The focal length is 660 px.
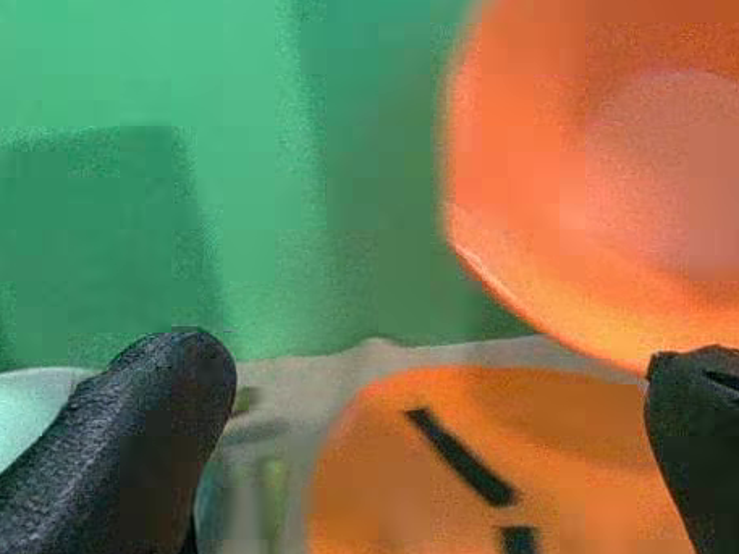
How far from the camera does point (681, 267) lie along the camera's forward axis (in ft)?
0.89

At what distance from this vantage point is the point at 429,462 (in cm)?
33.9

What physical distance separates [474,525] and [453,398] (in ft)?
0.28

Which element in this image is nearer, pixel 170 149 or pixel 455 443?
pixel 455 443

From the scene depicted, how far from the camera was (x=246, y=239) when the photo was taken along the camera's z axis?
441 mm

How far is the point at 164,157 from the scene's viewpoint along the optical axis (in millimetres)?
421

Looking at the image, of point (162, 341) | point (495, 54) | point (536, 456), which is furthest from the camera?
point (536, 456)

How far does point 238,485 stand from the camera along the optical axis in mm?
355

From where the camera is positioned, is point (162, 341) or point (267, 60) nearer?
point (162, 341)

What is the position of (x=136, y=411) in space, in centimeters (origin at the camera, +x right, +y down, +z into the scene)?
(-2.5, 1.5, 7.2)

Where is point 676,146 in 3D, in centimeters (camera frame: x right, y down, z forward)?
(13.1, -5.6, 28.0)

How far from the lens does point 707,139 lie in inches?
10.87

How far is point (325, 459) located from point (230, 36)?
24.7 cm

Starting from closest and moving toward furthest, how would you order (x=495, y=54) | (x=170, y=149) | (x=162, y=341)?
(x=162, y=341) < (x=495, y=54) < (x=170, y=149)

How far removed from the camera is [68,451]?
65 millimetres

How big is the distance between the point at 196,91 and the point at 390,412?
0.22 meters

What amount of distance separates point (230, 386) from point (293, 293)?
1.170 feet

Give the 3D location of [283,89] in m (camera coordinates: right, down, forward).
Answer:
(-0.052, -0.113, 0.403)

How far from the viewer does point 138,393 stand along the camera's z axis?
74 mm

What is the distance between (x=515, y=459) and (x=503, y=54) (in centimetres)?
19.7

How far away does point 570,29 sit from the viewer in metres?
0.27

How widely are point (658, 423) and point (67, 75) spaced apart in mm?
405

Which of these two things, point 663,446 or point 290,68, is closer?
point 663,446
